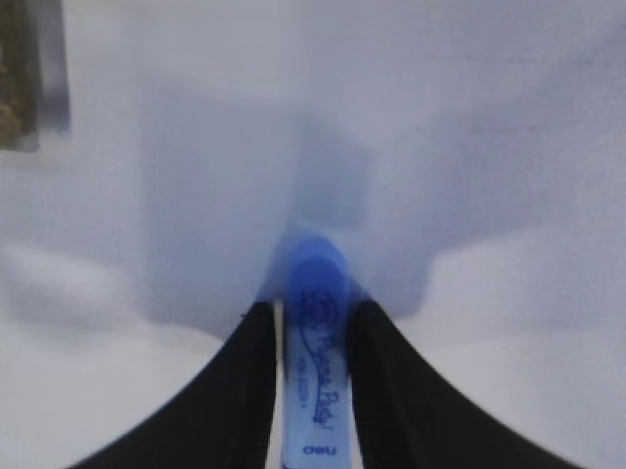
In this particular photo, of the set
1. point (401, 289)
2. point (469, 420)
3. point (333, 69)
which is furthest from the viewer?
point (401, 289)

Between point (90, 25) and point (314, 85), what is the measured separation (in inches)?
1.65

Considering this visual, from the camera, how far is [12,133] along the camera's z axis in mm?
89

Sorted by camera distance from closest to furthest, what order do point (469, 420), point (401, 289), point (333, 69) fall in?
point (469, 420) → point (333, 69) → point (401, 289)

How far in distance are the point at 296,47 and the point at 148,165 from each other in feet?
0.13

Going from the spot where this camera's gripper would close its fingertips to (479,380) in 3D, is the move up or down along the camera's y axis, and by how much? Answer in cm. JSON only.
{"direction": "down", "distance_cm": 1.9}

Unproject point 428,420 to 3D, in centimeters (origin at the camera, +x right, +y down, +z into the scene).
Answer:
(1.6, 3.0, 7.0)

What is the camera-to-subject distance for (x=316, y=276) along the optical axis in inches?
4.26

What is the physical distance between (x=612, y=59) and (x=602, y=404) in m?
0.10

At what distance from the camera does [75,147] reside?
0.10 metres

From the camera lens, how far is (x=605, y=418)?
0.14 meters

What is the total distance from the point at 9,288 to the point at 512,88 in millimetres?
119

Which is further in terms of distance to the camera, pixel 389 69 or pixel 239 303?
pixel 239 303

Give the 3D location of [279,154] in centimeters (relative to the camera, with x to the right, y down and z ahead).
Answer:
(-0.7, -1.3, 10.0)

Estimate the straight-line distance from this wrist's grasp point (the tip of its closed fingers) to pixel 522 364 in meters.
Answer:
0.06

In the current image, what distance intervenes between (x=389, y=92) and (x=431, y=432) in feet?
0.20

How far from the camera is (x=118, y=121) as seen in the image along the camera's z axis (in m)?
0.10

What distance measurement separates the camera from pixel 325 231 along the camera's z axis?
10.8cm

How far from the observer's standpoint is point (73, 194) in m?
0.10

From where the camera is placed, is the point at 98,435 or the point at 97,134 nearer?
the point at 97,134

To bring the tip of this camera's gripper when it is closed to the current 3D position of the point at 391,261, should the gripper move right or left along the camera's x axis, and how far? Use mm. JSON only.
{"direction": "right", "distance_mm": 19}

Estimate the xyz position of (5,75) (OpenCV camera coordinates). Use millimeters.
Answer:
(-54, -25, 85)

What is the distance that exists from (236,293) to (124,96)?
5.1cm

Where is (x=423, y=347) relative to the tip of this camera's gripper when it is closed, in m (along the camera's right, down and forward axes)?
(0.029, 0.009, 0.004)

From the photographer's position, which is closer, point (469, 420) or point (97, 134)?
point (469, 420)

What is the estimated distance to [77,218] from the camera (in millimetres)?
105

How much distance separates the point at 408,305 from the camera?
0.390 ft
